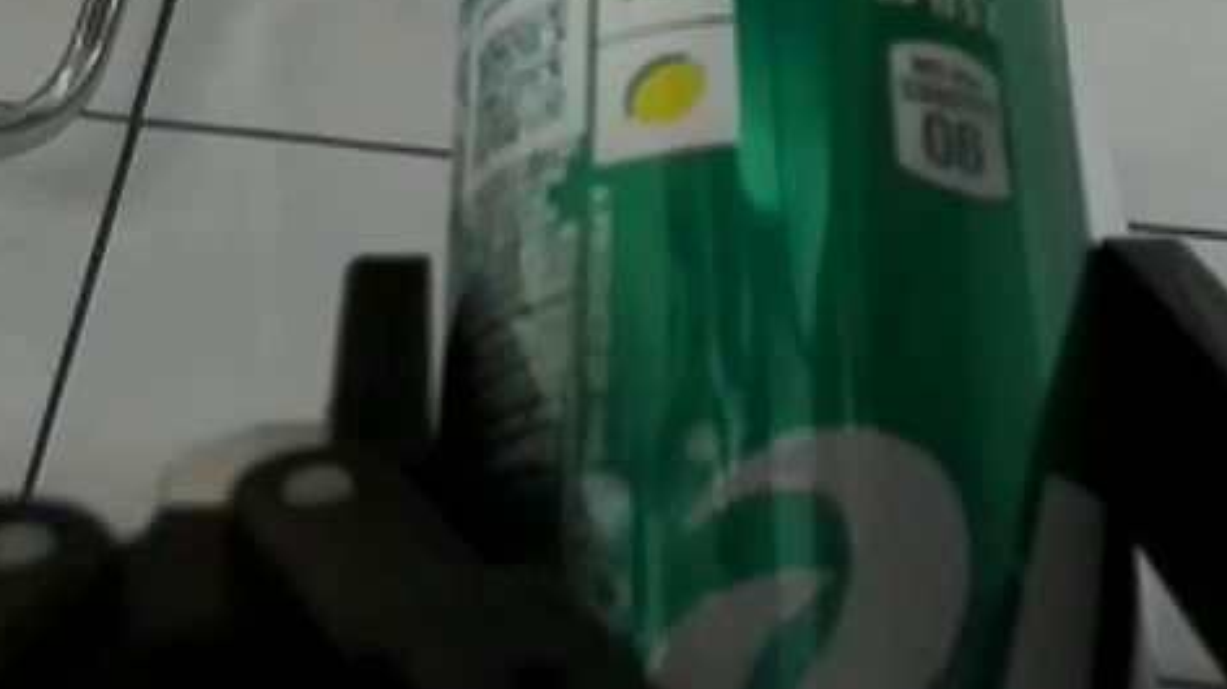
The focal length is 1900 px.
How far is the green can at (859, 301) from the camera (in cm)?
15.1
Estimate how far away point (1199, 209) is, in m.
0.809
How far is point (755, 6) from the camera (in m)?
0.151
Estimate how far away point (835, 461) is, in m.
0.135
